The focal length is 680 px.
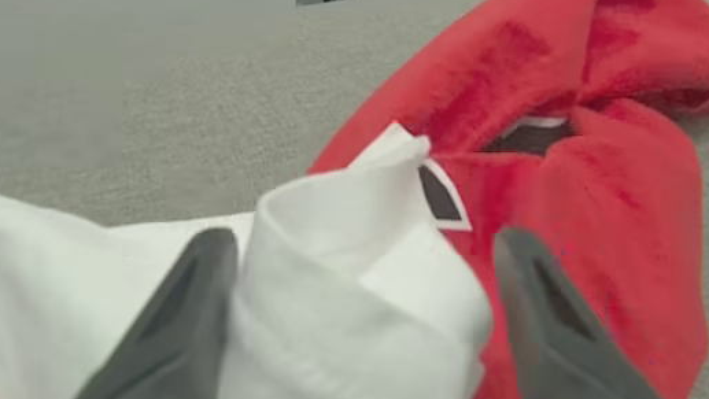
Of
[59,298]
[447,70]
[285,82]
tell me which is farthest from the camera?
[285,82]

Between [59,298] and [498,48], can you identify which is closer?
[59,298]

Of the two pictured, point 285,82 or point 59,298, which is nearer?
point 59,298

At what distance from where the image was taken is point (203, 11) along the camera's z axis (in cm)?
67.0

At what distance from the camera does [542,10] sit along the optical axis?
0.195 metres

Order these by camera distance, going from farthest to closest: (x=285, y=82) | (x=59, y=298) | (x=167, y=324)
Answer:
1. (x=285, y=82)
2. (x=59, y=298)
3. (x=167, y=324)

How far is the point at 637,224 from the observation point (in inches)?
6.23

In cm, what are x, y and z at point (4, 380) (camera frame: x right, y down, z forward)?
(-6.9, 3.6, 13.4)

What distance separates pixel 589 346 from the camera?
0.080m

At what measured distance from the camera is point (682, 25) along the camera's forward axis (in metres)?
0.234

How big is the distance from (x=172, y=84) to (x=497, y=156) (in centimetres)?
19.0

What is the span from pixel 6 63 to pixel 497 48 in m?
0.258

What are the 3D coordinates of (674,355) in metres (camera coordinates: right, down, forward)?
(0.069, 0.034, 0.142)

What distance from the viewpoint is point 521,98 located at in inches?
7.37

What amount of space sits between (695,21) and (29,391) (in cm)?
23.4

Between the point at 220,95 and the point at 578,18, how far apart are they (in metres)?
0.159

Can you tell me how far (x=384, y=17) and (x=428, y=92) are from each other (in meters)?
0.190

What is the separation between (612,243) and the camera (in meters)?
0.151

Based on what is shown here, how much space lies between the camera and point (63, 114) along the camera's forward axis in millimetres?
288

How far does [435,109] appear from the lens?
187mm

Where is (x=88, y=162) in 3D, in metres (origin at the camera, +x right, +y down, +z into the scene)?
(-0.099, -0.014, 0.255)

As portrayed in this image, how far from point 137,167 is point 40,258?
11.6 cm
